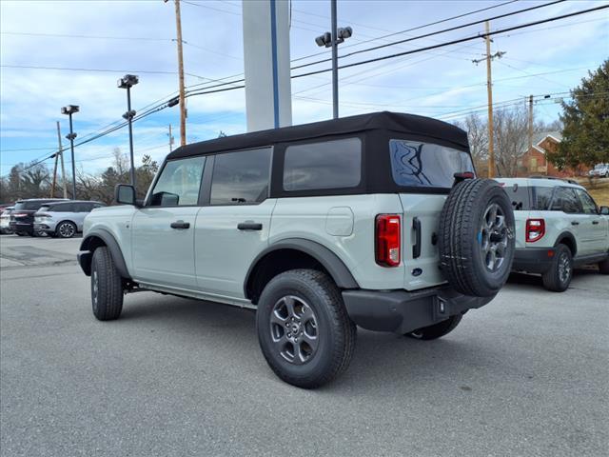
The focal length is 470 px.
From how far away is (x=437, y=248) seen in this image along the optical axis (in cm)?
343

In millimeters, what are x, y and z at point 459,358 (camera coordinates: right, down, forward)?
(1361, 1143, 4156)

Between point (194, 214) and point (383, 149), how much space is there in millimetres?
1975

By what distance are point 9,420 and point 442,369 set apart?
10.4ft

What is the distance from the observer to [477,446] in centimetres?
266

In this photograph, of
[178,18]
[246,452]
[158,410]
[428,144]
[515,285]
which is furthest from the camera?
[178,18]

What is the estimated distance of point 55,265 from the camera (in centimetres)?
1138

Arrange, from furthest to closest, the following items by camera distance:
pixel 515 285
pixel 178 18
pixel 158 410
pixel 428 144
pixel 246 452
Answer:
pixel 178 18 > pixel 515 285 > pixel 428 144 > pixel 158 410 > pixel 246 452

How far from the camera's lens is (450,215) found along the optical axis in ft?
10.8

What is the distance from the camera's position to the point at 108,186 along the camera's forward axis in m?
45.3

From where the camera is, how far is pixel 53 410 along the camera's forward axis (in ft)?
10.5

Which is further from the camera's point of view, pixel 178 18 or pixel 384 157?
pixel 178 18

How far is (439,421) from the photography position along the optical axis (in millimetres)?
2975

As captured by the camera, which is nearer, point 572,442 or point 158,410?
point 572,442

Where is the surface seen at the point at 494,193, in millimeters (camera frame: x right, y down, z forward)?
(1390, -254, 3457)

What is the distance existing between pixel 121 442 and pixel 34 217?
2050 centimetres

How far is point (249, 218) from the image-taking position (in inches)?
153

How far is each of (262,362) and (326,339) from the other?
1091 millimetres

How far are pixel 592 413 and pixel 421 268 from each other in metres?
1.41

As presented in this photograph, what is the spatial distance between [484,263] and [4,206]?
31220mm

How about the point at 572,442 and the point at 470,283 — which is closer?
the point at 572,442

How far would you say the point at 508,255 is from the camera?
3699mm

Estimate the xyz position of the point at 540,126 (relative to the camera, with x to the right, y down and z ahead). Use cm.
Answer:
(2703, -1174, 5419)
